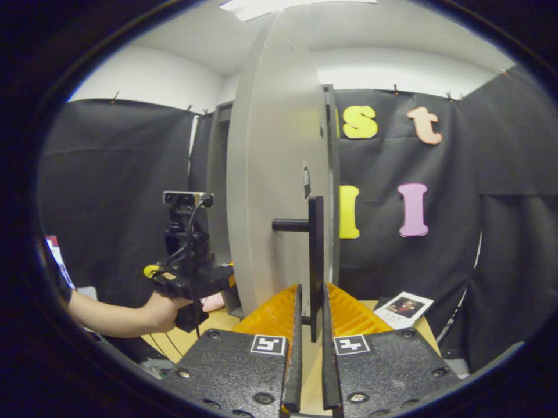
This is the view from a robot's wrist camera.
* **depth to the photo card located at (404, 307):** 16 in
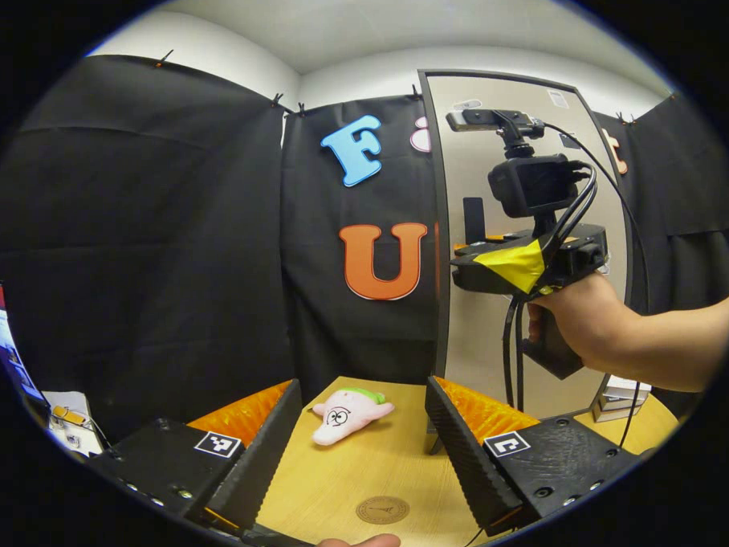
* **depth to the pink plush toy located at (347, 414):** 21 in
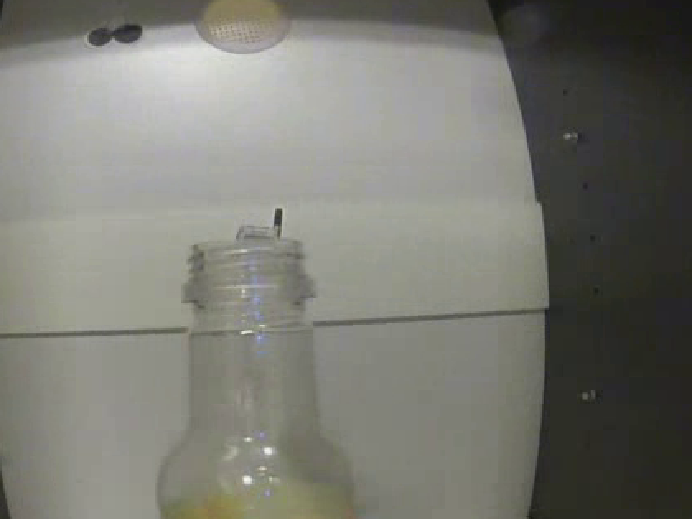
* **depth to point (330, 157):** 11 in
